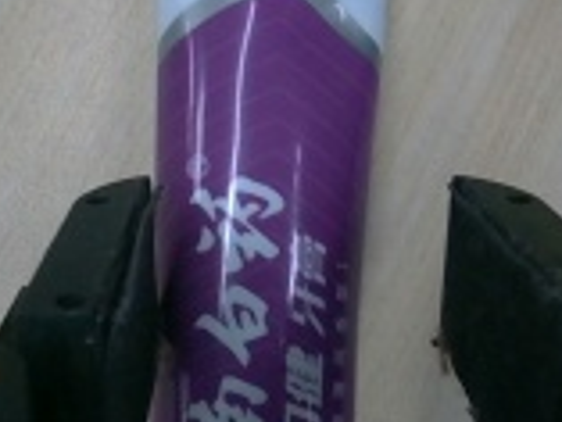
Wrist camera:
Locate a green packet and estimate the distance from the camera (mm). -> No green packet in view.
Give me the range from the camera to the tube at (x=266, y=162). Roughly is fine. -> 92 millimeters.
